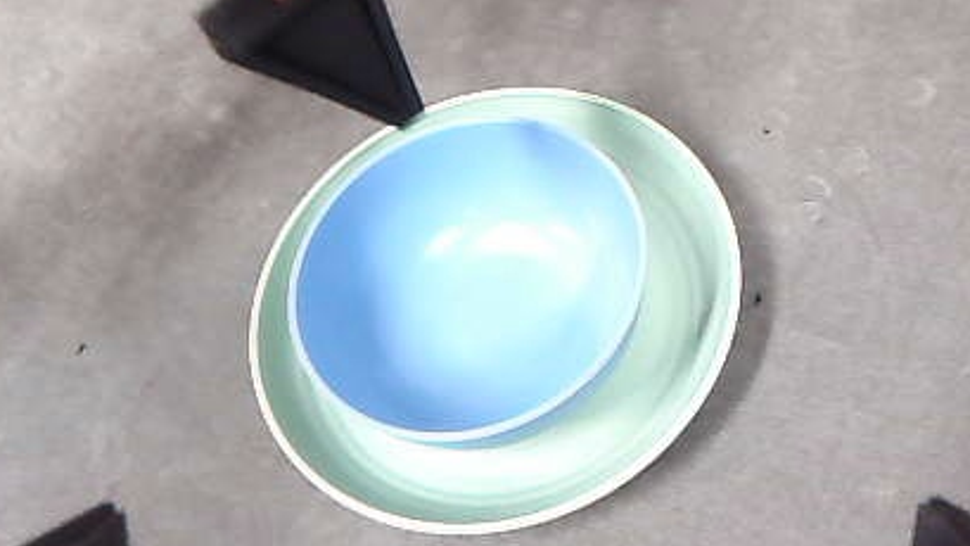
(1) Hey, how wide's the blue bowl seen at x=466, y=283? A rough figure will do. Reply in plain English.
Solution: The blue bowl seen at x=466, y=283 is approximately 5 in in width.
(2) Checking: how far is the green plate seen at x=525, y=478 from my camera right now? A rough figure will do. Reply in plain English.
Solution: In this image, the depth of the green plate seen at x=525, y=478 is roughly 16 in.
(3) I'm wondering how far the green plate seen at x=525, y=478 is from the blue bowl seen at x=466, y=283. A rough figure will do. Reply in plain English.
Solution: Measured in 3D, the distance from the blue bowl seen at x=466, y=283 to the green plate seen at x=525, y=478 is 4 in.
